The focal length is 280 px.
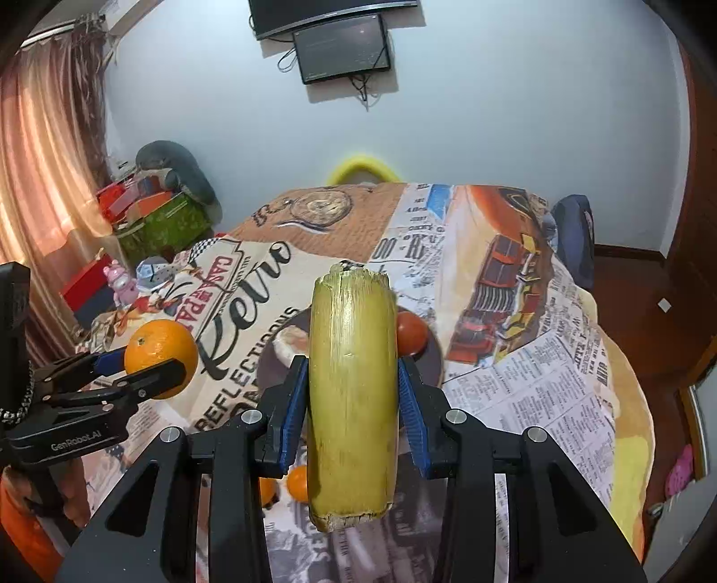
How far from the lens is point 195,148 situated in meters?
1.265

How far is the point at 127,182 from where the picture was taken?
4.054 feet

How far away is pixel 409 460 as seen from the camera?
8.11 inches

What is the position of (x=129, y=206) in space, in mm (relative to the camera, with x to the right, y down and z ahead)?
(-1218, -504, 1117)

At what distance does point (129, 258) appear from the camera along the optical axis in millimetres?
1282

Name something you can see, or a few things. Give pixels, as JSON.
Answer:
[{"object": "wall-mounted screen", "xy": [343, 47]}]

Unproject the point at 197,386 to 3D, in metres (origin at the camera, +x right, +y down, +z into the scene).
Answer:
(-0.190, 0.111, 0.297)

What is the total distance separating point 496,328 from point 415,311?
0.103 m

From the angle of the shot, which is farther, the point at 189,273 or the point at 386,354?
the point at 189,273

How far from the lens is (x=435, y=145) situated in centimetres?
109.0

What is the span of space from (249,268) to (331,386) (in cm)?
41.3

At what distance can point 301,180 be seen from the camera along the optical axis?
4.377 feet

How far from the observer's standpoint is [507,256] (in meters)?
0.372

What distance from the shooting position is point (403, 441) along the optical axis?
0.716 ft

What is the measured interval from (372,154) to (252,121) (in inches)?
25.30

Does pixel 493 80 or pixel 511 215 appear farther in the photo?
pixel 493 80

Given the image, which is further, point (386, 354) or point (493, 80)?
point (493, 80)
